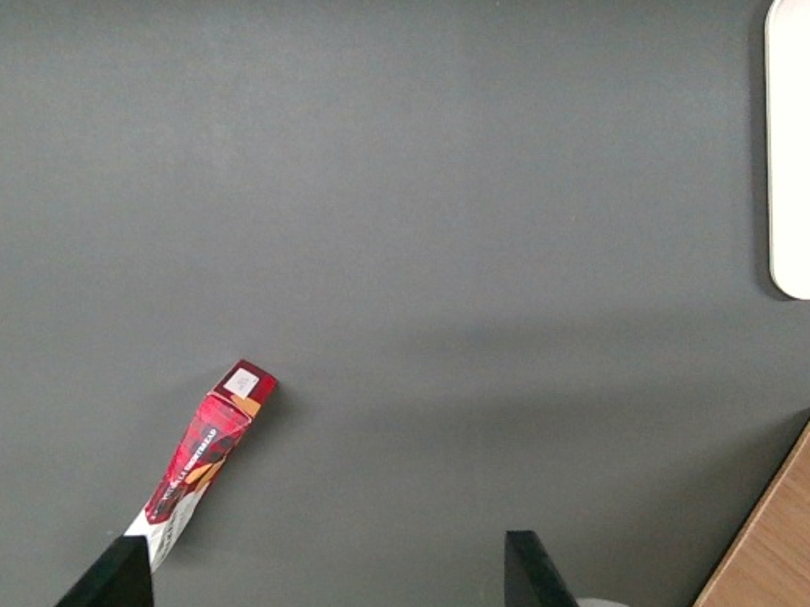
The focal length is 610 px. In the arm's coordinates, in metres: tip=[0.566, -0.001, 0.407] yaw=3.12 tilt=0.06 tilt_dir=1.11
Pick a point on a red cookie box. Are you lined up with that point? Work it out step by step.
Red cookie box: at (211, 450)
Where the gripper would land: (363, 306)
Error right in the picture ≈ -0.119 m
Error up in the picture ≈ -0.100 m
Picture right, in the arm's axes = (cos(yaw), sin(yaw)) = (cos(3.12), sin(3.12)) = (-1.000, 0.022)
Picture up, in the arm's axes = (-sin(yaw), cos(yaw)) = (-0.022, -1.000)
Move = error right * picture right + error up * picture up = -0.119 * (-1.000, 0.022) + (-0.100) * (-0.022, -1.000) = (0.121, 0.097) m
Goal = tip + move = (0.566, -0.001) + (0.121, 0.097) = (0.687, 0.096) m
Distance to move = sqrt(0.121^2 + 0.097^2) = 0.155 m
Lined up (within 0.02 m)? 0.155 >= 0.02, so no
